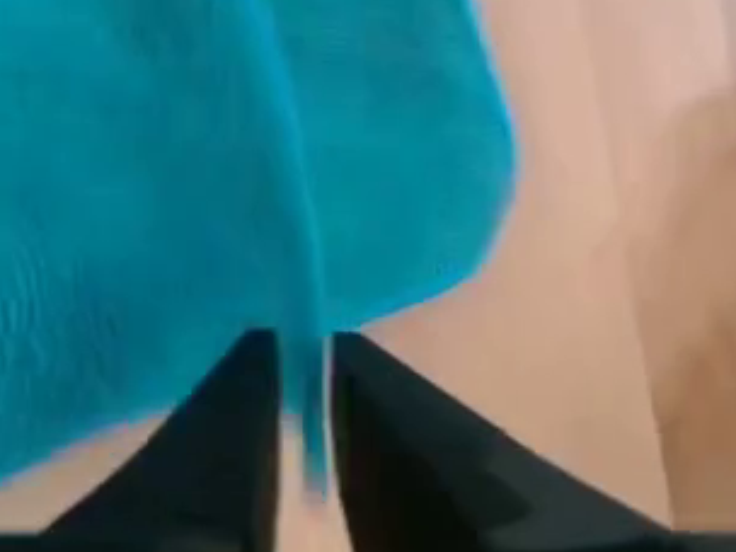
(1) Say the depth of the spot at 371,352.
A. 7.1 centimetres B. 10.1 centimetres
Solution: B
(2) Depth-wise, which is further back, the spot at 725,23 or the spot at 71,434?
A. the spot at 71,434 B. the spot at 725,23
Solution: B
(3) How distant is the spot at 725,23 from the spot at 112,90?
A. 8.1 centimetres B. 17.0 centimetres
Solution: B
